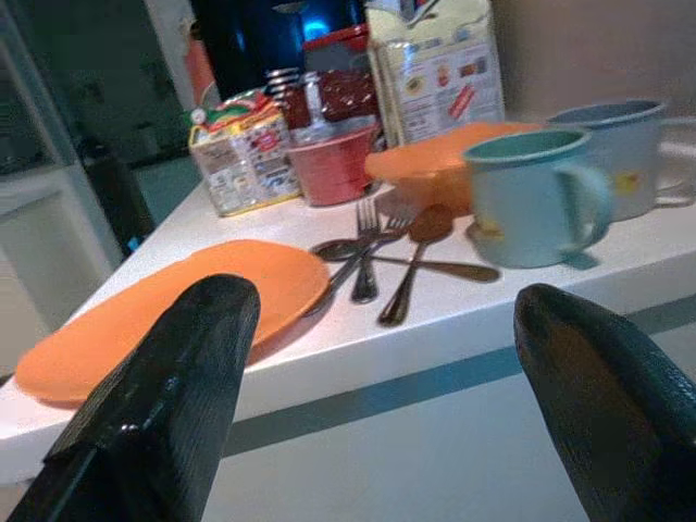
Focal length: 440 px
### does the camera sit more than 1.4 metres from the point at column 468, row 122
No.

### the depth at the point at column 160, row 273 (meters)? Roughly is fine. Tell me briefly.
The point at column 160, row 273 is at a depth of 0.45 metres.

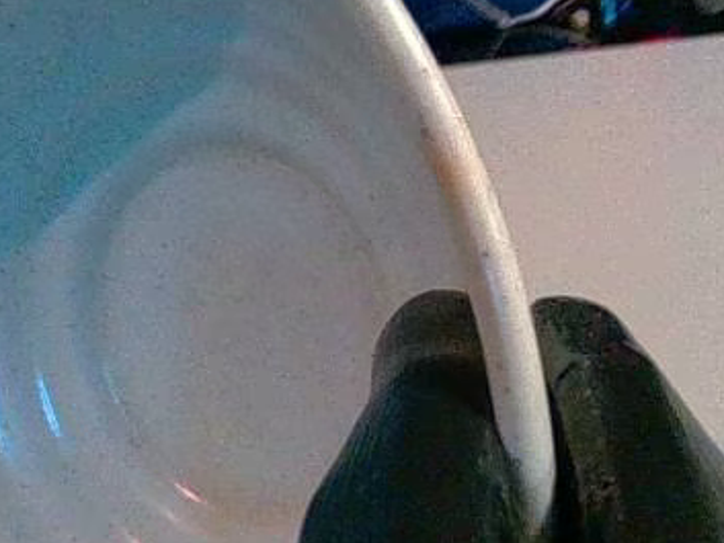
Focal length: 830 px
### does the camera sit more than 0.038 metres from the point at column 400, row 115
Yes.

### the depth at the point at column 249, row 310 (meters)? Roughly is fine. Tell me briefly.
The point at column 249, row 310 is at a depth of 0.13 metres.

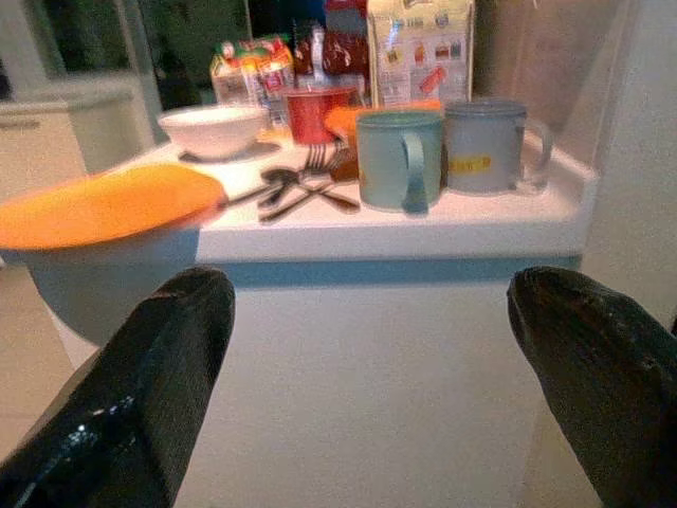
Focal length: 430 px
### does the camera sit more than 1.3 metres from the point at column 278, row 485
No.

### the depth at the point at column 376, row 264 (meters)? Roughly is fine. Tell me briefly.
The point at column 376, row 264 is at a depth of 0.40 metres.

